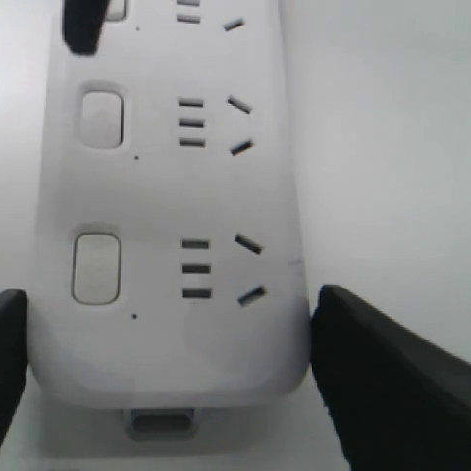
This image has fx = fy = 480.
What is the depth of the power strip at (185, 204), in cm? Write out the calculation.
True size ≈ 6.8 cm
Edge pixels: (39, 204), (295, 204)
Size in the image = 295 − 39 = 256 px
Distance from the camera = focal length × true size ÷ size in the image = 480 × 6.8 ÷ 256 = 12.8 cm
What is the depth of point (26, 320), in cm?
11.5
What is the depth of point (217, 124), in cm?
13.7
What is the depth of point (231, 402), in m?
0.11
